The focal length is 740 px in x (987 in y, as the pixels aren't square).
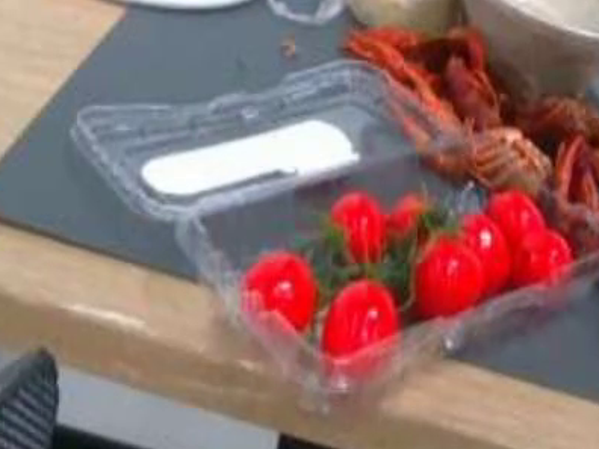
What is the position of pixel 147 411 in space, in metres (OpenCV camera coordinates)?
(-0.238, 0.226, 1.147)

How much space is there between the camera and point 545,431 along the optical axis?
283mm

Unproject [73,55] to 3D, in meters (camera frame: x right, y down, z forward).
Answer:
(-0.135, -0.075, 0.446)

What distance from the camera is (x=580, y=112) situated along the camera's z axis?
0.453 m

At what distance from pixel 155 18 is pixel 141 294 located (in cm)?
25.3

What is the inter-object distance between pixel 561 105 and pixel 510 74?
0.046 meters

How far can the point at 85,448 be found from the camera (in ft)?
3.836

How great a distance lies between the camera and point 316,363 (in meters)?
0.243

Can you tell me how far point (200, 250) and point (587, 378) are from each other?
6.70 inches

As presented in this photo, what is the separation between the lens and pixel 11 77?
41.0 centimetres

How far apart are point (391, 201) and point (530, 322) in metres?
0.079

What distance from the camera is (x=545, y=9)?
58.6 cm

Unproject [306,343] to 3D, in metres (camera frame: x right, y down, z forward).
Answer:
(0.003, 0.031, 0.245)

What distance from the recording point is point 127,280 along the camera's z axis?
0.297m

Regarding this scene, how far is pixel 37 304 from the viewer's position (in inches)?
10.91

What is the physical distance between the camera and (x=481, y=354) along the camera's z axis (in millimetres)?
309
